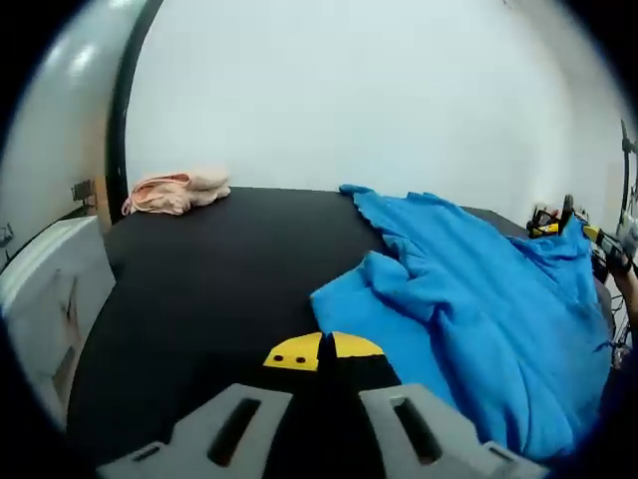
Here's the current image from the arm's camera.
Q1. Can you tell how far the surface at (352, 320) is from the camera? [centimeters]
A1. The camera is 12.6 centimeters from the surface at (352, 320).

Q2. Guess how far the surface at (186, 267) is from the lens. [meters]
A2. Maybe 0.165 meters.

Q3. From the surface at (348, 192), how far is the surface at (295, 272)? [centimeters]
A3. I'd say 36.6 centimeters.

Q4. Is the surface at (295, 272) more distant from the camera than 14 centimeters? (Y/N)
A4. Y

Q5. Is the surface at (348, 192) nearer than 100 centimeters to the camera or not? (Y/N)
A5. Y

